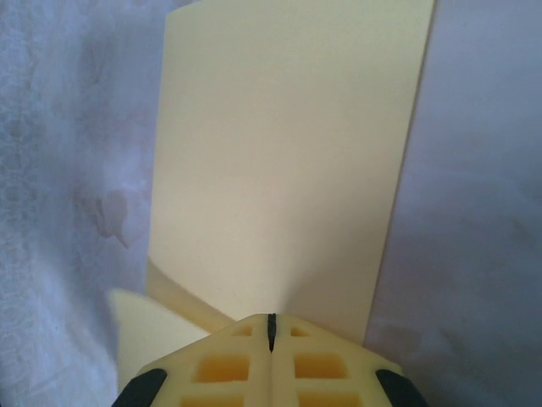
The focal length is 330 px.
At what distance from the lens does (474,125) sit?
65 mm

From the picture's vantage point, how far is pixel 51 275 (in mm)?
248

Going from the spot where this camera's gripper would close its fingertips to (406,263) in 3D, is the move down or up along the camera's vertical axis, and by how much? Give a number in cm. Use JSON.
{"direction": "up", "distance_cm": 2.3}

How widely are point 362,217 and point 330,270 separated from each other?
0.055ft

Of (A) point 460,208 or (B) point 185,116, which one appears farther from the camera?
(B) point 185,116

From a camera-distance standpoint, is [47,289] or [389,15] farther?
[47,289]

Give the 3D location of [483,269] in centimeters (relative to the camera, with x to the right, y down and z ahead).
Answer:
(4.1, 1.2, 6.4)

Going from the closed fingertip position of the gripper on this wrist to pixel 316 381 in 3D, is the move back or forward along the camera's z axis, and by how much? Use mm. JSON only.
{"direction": "back", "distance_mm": 33}

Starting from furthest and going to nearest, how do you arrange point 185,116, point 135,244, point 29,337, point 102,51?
point 29,337 → point 102,51 → point 135,244 → point 185,116

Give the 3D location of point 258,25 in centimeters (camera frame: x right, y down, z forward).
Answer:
(-0.4, -5.6, 10.2)

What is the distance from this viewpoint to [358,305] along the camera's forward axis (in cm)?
8.2

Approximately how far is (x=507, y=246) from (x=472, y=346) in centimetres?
2.1

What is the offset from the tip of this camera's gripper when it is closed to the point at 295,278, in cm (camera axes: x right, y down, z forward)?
(0.6, -1.5, 0.2)

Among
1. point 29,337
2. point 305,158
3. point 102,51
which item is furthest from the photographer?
point 29,337

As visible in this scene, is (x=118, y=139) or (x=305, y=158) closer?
(x=305, y=158)

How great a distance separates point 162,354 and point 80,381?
0.110m

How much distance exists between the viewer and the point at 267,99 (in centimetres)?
10.1

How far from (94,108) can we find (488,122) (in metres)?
0.193

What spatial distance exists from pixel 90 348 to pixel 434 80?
223 mm

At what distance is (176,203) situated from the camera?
13.4 centimetres

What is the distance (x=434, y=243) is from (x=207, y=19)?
10.6 cm

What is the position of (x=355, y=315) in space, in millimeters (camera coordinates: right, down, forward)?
(21, 27, 83)

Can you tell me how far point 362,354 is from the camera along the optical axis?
0.070 metres

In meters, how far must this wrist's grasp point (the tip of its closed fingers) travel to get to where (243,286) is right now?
0.021

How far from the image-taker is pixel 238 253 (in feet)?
0.362

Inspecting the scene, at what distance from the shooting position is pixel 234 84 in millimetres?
110

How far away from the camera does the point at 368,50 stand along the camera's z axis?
7.9 cm
